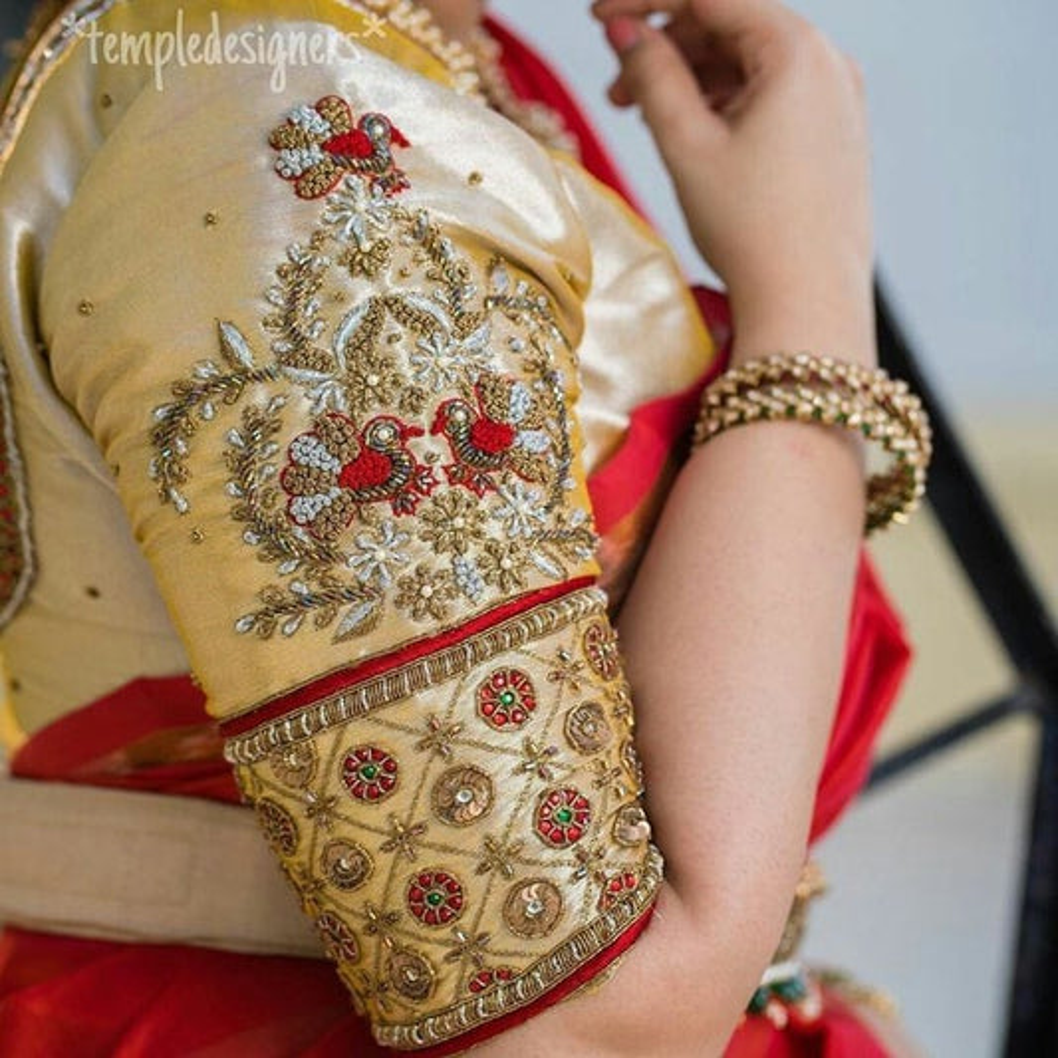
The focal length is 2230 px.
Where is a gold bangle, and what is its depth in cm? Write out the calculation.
Location: (832, 409)
Edges: (725, 372), (929, 457)
Apparent size = √((929 − 725)² + (457 − 372)²) = 221 px
Real size ≈ 7.4 cm
Distance from the camera = focal length × real size ÷ apparent size = 2230 × 7.4 ÷ 221 = 74.7 cm
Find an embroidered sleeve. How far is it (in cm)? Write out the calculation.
Location: (370, 517)
Edges: (227, 72), (513, 1017)
Apparent size = √((513 − 227)² + (1017 − 72)²) = 987 px
Real size ≈ 27.6 cm
Distance from the camera = focal length × real size ÷ apparent size = 2230 × 27.6 ÷ 987 = 62.4 cm
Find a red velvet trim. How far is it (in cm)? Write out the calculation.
Location: (392, 658)
Edges: (221, 729), (594, 578)
Apparent size = √((594 − 221)² + (729 − 578)²) = 402 px
Real size ≈ 11.1 cm
Distance from the camera = focal length × real size ÷ apparent size = 2230 × 11.1 ÷ 402 = 61.6 cm
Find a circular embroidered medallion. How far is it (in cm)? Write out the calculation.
Location: (562, 816)
Edges: (552, 846), (572, 789)
Apparent size = √((572 − 552)² + (846 − 789)²) = 60 px
Real size ≈ 1.7 cm
Distance from the camera = focal length × real size ÷ apparent size = 2230 × 1.7 ÷ 60 = 63.2 cm
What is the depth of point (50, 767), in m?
0.79
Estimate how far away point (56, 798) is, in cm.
77.6
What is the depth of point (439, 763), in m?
0.61
